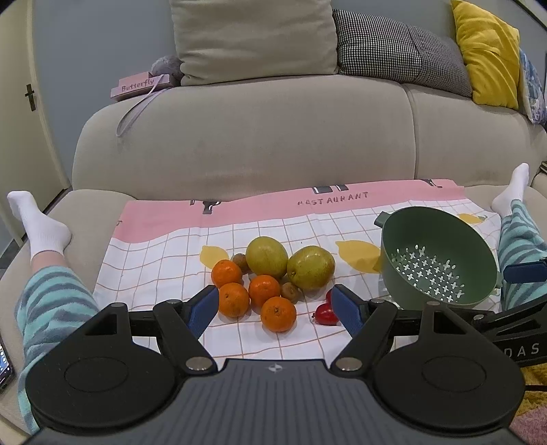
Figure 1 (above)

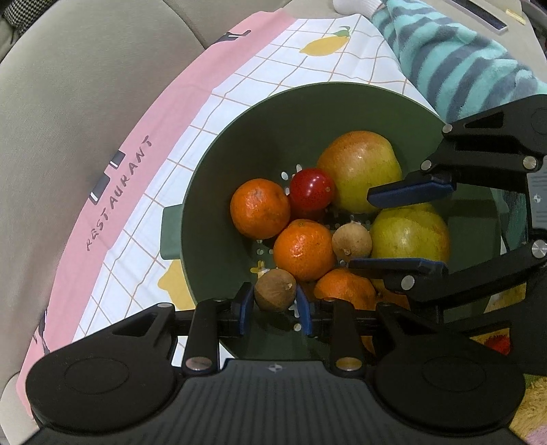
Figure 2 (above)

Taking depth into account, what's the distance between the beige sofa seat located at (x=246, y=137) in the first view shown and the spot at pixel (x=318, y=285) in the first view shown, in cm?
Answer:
38.4
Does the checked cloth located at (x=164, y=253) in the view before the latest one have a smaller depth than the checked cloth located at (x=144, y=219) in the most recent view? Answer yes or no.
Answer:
no
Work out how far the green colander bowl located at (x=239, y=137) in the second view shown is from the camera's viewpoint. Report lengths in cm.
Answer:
16.4
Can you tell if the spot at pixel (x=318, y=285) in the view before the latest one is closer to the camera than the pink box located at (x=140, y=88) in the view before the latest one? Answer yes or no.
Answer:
yes
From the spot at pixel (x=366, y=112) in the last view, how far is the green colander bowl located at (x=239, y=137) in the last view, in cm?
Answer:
9.5
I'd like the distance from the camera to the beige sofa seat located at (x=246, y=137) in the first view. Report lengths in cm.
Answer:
55.8
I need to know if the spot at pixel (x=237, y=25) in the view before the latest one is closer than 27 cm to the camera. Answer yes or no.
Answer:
no
